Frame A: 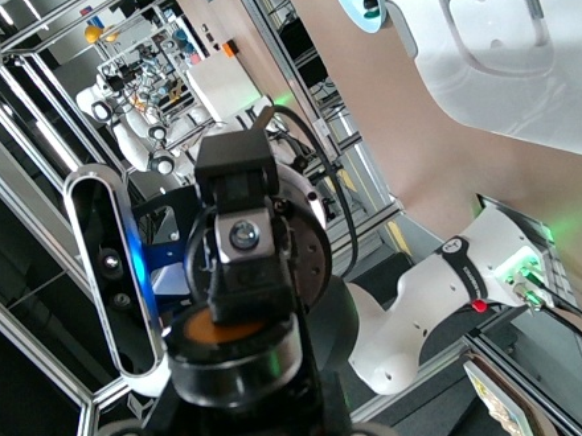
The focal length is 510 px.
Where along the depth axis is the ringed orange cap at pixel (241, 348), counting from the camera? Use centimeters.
around 12.3 centimeters
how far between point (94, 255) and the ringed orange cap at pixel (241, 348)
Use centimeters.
around 15.9 centimeters
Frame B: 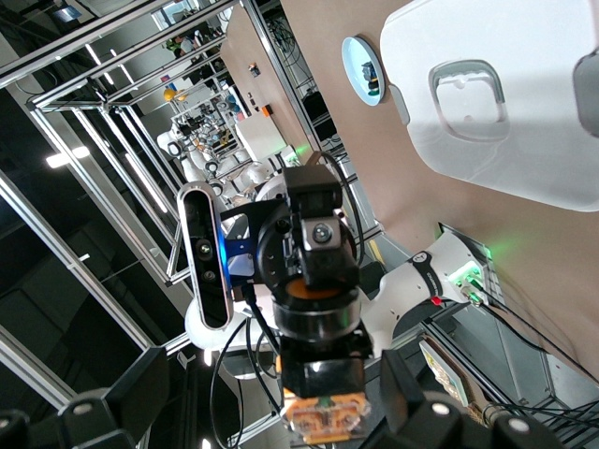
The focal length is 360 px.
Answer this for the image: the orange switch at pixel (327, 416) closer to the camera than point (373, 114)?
yes
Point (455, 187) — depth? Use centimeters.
around 85.0 centimeters
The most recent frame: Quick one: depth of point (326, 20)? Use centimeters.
around 102.0 centimeters
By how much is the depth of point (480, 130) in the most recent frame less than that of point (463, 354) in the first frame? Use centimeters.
149.9 centimeters
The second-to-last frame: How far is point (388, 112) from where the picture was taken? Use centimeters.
around 122.2 centimeters
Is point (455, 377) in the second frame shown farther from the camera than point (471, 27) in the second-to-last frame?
yes
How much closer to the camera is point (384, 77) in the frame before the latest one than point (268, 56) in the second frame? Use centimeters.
83.6 centimeters
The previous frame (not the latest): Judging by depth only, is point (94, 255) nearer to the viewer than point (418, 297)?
yes
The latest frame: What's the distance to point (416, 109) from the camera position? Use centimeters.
around 51.6 centimeters
